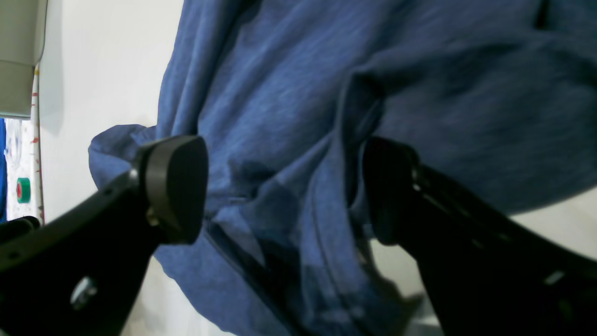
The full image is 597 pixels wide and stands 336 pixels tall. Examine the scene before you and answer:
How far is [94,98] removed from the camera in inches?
12.05

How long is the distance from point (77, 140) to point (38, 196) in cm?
16.3

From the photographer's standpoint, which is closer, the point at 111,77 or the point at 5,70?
the point at 111,77

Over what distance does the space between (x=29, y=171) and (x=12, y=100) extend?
0.392 feet

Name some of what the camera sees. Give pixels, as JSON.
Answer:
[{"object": "shirt", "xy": [281, 94]}]

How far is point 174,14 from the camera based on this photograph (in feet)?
0.753

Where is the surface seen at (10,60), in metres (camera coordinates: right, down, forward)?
(-0.464, -0.174, 0.403)

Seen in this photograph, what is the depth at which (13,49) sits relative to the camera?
0.402 meters

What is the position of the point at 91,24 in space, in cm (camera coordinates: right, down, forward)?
(-25.3, -17.7, 30.9)

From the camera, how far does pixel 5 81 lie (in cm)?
40.3

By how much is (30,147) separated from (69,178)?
0.154 m

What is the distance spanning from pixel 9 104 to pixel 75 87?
194 mm

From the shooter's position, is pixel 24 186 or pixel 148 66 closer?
pixel 148 66

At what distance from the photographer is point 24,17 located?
40.4 cm

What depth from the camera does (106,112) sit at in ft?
0.956

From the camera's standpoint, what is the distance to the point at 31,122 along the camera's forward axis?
411 mm

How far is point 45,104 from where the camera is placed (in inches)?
15.25
